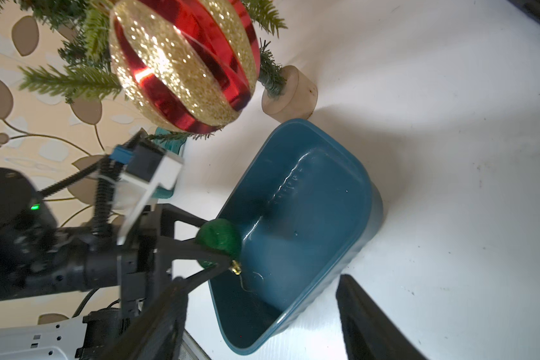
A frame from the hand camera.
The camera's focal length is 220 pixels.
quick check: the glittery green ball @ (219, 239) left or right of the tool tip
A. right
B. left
B
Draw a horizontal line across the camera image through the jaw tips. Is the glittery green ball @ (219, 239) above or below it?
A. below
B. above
B
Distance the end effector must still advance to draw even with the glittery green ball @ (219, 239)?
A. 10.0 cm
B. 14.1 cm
B
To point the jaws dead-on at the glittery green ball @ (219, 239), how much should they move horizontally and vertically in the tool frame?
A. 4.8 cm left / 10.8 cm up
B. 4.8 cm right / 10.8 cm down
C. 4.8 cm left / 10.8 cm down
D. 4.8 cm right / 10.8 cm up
C
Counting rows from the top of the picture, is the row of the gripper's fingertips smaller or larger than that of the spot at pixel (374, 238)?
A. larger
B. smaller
A
